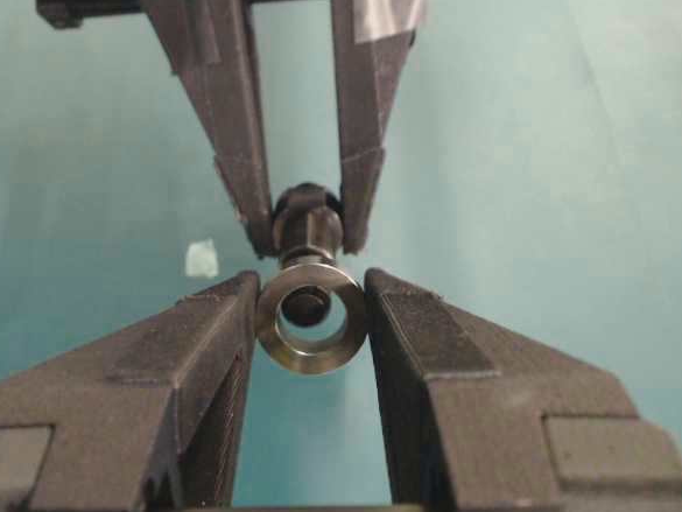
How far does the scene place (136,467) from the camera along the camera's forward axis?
0.236ft

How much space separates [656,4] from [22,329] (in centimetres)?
29.2

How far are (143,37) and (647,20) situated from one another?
0.699 ft

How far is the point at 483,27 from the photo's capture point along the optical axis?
0.308 metres

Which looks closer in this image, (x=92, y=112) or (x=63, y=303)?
(x=63, y=303)

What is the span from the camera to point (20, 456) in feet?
0.238

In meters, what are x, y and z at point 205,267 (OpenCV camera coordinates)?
(-0.042, 0.004, 0.229)

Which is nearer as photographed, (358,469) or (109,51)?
(358,469)

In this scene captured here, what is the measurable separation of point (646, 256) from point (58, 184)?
0.195 m

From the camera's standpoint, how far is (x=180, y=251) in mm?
231

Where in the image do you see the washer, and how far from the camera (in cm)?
(310, 358), 16.3 cm

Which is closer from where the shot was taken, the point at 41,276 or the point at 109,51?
the point at 41,276

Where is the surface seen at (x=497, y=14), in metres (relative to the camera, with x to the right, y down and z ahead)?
(0.066, -0.102, 0.314)

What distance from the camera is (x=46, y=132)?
25.4cm

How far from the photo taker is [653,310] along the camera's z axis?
0.235 m

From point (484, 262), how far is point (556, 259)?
25 mm

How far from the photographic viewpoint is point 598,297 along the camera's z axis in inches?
9.28

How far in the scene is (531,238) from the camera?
247 mm
